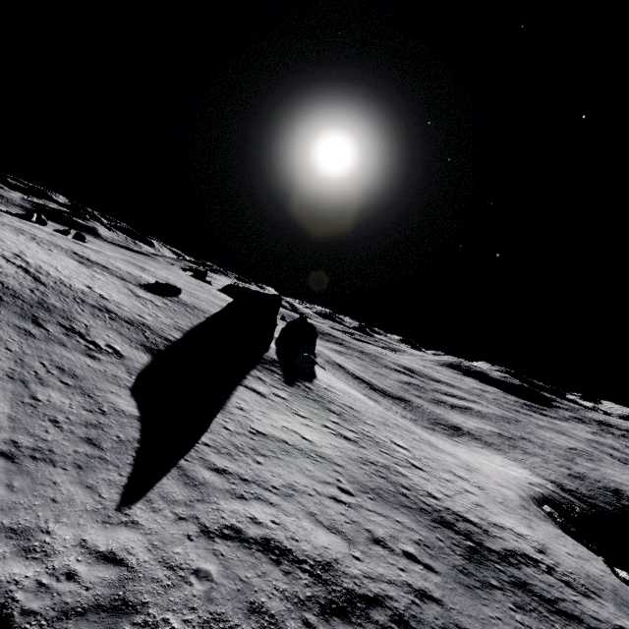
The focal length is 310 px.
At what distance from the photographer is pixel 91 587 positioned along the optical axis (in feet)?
20.6

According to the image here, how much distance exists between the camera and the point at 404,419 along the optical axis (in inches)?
2469

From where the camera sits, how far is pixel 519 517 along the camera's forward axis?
20.1m

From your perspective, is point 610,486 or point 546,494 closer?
point 546,494

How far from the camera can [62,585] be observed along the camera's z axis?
20.1 ft

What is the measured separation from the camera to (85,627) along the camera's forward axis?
18.5ft

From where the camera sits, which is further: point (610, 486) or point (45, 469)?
point (610, 486)

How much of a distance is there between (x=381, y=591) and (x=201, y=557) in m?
5.41

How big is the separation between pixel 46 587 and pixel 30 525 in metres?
1.61

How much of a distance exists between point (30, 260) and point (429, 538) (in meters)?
30.2

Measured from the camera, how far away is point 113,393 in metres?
13.1

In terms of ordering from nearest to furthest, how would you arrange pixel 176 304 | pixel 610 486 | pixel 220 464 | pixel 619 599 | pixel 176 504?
pixel 176 504
pixel 220 464
pixel 619 599
pixel 176 304
pixel 610 486

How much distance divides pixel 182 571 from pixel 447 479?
1876 centimetres

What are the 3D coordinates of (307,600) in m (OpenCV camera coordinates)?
(-0.19, 7.22, 7.92)

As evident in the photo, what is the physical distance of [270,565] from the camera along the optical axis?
27.9ft

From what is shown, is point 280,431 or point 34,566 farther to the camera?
point 280,431

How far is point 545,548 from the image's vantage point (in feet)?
56.0

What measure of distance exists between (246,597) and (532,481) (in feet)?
205

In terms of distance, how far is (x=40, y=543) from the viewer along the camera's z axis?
6680 mm

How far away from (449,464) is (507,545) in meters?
10.0

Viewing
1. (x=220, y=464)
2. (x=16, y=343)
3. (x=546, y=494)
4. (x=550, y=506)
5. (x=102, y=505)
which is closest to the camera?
(x=102, y=505)

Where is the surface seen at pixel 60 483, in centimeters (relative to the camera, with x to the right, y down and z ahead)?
(-661, 439, 819)

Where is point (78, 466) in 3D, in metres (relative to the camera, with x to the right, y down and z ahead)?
(-6.69, 4.30, 8.90)
